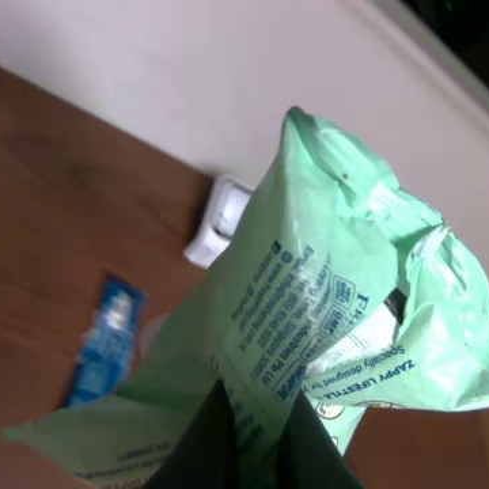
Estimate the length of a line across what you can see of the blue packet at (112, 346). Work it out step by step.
Actual size ≈ 5.9 cm
Opposite edges: (86, 340), (132, 351)
Size in pixels = √((132 − 86)² + (351 − 340)²) = 47 px
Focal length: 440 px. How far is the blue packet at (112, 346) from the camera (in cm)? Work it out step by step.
Depth = focal length × actual size ÷ size in pixels = 440 × 5.9 ÷ 47 = 55.2 cm
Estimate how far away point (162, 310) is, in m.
0.611
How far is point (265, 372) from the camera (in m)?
0.079
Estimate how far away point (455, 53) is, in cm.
60.9
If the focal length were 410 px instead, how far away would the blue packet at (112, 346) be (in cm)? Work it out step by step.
Depth = focal length × actual size ÷ size in pixels = 410 × 5.9 ÷ 47 = 51.5 cm
